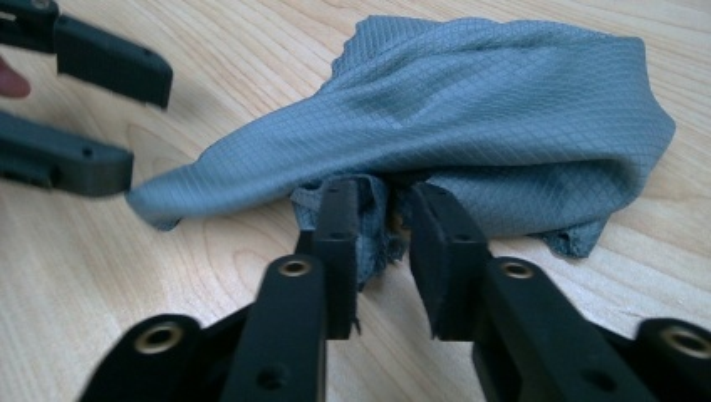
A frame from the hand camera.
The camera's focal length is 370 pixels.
Which one's further back, point (621,248) or point (559,158)?
Options: point (621,248) | point (559,158)
point (621,248)
In this photo, does point (93,29) lie less than 0.07 m from the point the shot was taken from?
Options: No | Yes
No
Quick one: depth of point (19,161)?
Options: 0.197 m | 0.108 m
0.108 m
How much distance separates the camera from point (656,247)?
Options: 0.015 m | 0.030 m | 0.060 m | 0.119 m
0.119 m
Measured from the camera, is point (193,263) farther than point (175,367)?
Options: Yes | No
Yes
Measure how far point (559,158) and point (193,263) are from each other.
Options: 0.127 m | 0.444 m | 0.237 m | 0.832 m
0.127 m
